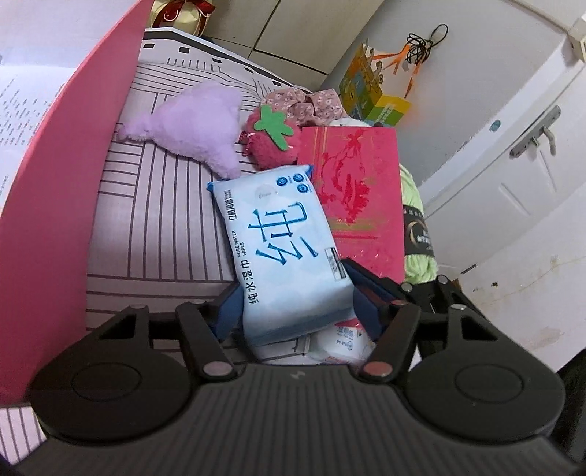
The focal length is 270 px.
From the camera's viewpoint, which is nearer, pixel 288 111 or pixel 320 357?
pixel 320 357

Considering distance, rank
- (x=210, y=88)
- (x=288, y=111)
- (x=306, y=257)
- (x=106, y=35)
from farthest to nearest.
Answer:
(x=288, y=111) > (x=210, y=88) > (x=306, y=257) > (x=106, y=35)

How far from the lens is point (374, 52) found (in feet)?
2.172

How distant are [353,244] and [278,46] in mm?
939

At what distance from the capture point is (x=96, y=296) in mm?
120

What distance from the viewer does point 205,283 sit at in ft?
0.535

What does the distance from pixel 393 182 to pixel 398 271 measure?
0.247 feet

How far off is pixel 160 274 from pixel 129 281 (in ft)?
0.068

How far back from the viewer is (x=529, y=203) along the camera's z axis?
2.683ft

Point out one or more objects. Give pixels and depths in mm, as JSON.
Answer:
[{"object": "wipes pack", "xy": [282, 245], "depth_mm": 161}]

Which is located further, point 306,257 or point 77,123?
point 306,257

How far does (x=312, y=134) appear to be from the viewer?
241mm

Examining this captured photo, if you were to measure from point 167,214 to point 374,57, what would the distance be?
0.739 metres

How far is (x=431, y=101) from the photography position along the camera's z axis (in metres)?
0.622

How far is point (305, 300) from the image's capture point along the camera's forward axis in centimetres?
14.6

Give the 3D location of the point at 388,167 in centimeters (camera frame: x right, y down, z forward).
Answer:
(7.7, -5.0, 21.5)

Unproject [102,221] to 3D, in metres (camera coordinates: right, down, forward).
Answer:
(-0.124, -0.003, 0.144)

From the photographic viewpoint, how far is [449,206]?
0.754m
